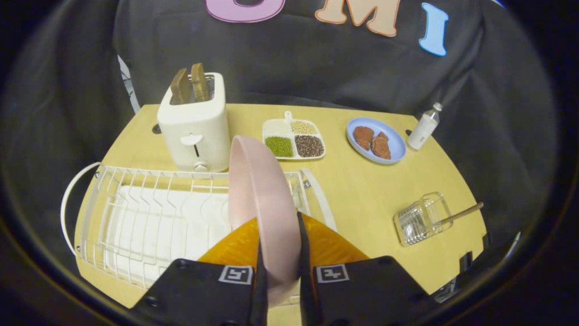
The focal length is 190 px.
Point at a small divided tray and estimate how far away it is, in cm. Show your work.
Pixel: (283, 130)
Edges: (262, 135), (321, 135)
Size in pixels = 321 - 262 = 59 px
Actual size ≈ 16.9 cm
Depth = focal length · actual size / size in pixels = 190 · 16.9 / 59 = 54.4 cm
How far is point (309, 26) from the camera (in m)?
0.56
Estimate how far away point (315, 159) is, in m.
0.49
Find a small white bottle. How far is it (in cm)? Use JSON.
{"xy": [422, 131], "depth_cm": 52.2}
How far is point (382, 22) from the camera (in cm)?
53.4
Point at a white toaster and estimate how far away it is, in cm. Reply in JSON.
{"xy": [194, 123], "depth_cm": 29.3}
